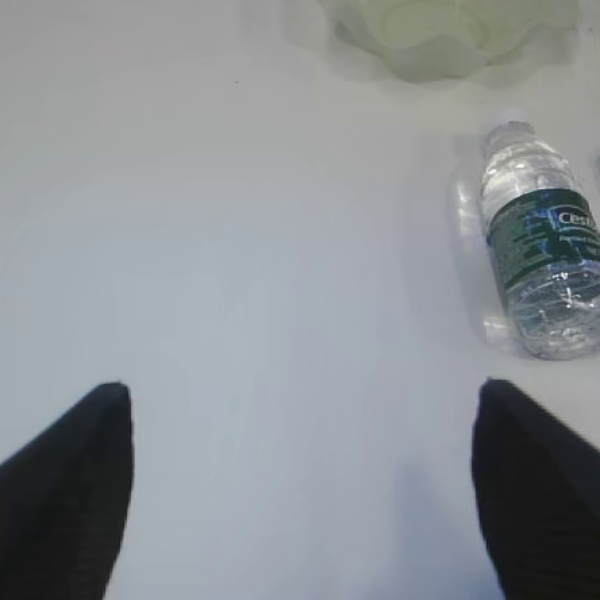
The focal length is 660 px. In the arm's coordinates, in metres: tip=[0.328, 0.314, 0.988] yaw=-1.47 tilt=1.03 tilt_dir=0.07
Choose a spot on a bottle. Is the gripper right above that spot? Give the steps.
Bottle: at (561, 288)
Where the gripper would land: below the picture
Offset right in the picture ≈ 0.147 m
Offset up in the picture ≈ 0.153 m
Picture right, in the arm's axes = (cos(yaw), sin(yaw)) = (cos(-1.47), sin(-1.47)) = (0.101, -0.995)
Picture up, in the arm's axes = (-sin(yaw), cos(yaw)) = (0.995, 0.101)
Move = offset right × picture right + offset up × picture up = 0.147 × (0.101, -0.995) + 0.153 × (0.995, 0.101) = (0.167, -0.131) m
Target = tip + move = (0.328, 0.314) + (0.167, -0.131) = (0.495, 0.183) m
Length of the move = √(0.167² + (-0.131)²) = 0.212 m
Lined up (within 0.02 m)? 0.212 ≥ 0.02, so no
